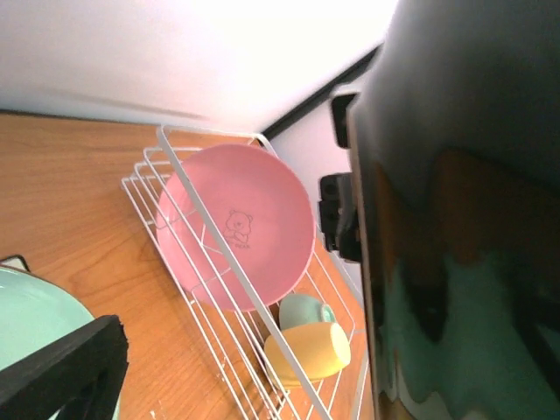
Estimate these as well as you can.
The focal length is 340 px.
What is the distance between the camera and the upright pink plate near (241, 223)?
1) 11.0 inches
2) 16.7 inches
2

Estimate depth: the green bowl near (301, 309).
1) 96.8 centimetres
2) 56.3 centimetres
2

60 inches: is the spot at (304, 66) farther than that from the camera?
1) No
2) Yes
1

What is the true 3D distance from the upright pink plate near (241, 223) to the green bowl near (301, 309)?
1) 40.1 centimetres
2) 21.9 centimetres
2

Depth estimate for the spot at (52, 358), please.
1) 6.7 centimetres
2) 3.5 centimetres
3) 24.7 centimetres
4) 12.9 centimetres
1

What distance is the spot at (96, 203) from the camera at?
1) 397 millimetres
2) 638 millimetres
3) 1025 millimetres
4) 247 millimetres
1

